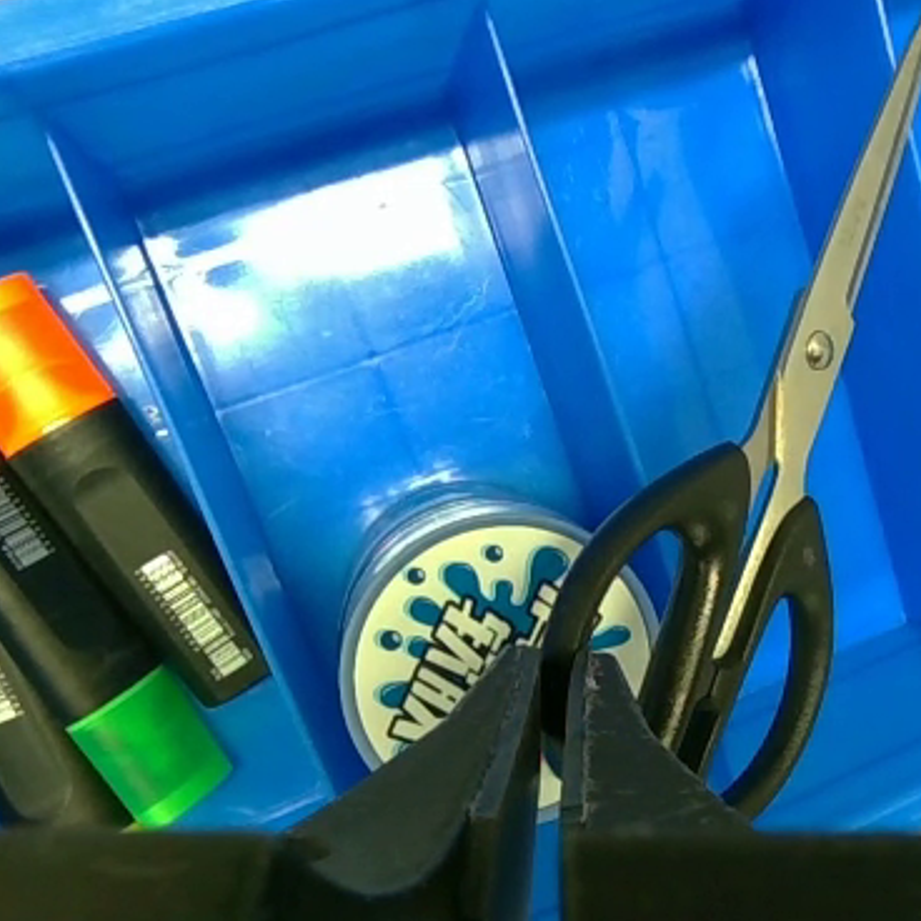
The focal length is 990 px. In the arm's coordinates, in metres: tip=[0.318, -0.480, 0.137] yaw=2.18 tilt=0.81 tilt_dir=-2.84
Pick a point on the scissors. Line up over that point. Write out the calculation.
Scissors: pixel (727, 599)
Where the gripper would land: (559, 670)
Offset right in the picture ≈ 0.032 m
Offset up in the picture ≈ 0.008 m
Picture right, in the arm's axes = (cos(yaw), sin(yaw)) = (cos(2.18), sin(2.18)) = (-0.572, 0.820)
Picture up, in the arm's axes = (-sin(yaw), cos(yaw)) = (-0.820, -0.572)
Move = offset right * picture right + offset up * picture up = 0.032 * (-0.572, 0.820) + 0.008 * (-0.820, -0.572) = (-0.025, 0.022) m
New position = tip + move = (0.318, -0.480) + (-0.025, 0.022) = (0.293, -0.458) m
Length of the move = sqrt((-0.025)^2 + 0.022^2) = 0.033 m
Lined up before the move (within 0.02 m)? 0.033 >= 0.02, so no
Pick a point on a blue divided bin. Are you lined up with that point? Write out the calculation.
Blue divided bin: pixel (394, 223)
Where the gripper would land: (559, 670)
Offset right in the picture ≈ -0.012 m
Offset up in the picture ≈ 0.088 m
Picture right, in the arm's axes = (cos(yaw), sin(yaw)) = (cos(2.18), sin(2.18)) = (-0.572, 0.820)
Picture up, in the arm's axes = (-sin(yaw), cos(yaw)) = (-0.820, -0.572)
Move = offset right * picture right + offset up * picture up = -0.012 * (-0.572, 0.820) + 0.088 * (-0.820, -0.572) = (-0.065, -0.060) m
New position = tip + move = (0.318, -0.480) + (-0.065, -0.060) = (0.253, -0.540) m
Length of the move = sqrt((-0.065)^2 + (-0.060)^2) = 0.088 m
Lined up (within 0.02 m)? 0.088 >= 0.02, so no
